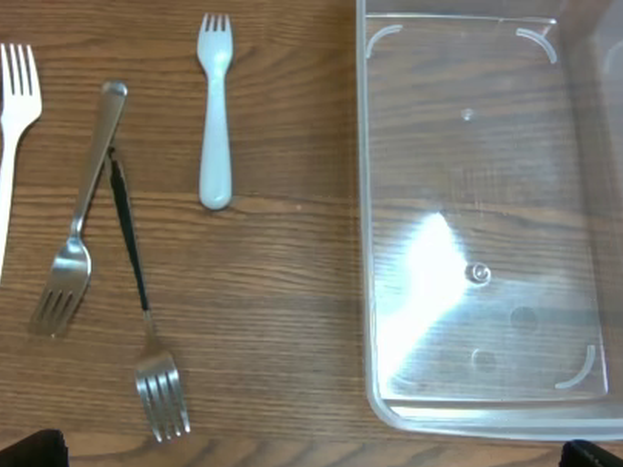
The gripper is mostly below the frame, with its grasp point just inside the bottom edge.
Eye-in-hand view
The planar move that aligns the end effector with the white fork near <20, 83> is 21.1cm left and 4.1cm up.
